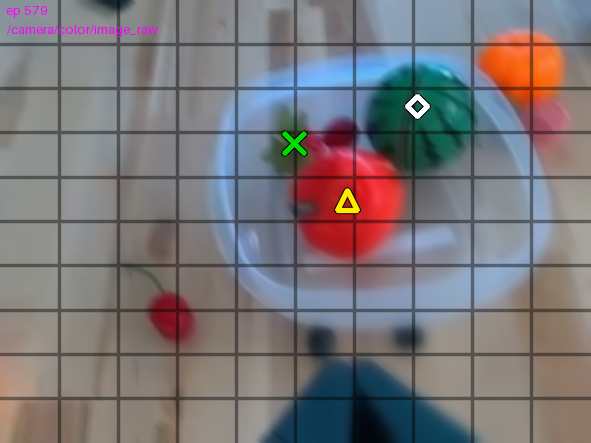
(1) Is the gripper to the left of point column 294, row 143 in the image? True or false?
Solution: False
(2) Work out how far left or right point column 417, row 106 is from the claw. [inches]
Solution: Right 2.1 inches
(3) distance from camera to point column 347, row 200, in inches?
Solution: 11.8 inches
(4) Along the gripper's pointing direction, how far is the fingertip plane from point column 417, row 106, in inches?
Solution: 9.4 inches
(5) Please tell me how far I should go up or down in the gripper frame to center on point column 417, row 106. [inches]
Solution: Up 1.5 inches
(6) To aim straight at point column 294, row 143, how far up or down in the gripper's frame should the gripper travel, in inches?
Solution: Up 0.6 inches
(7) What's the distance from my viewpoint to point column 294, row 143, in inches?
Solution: 13.8 inches
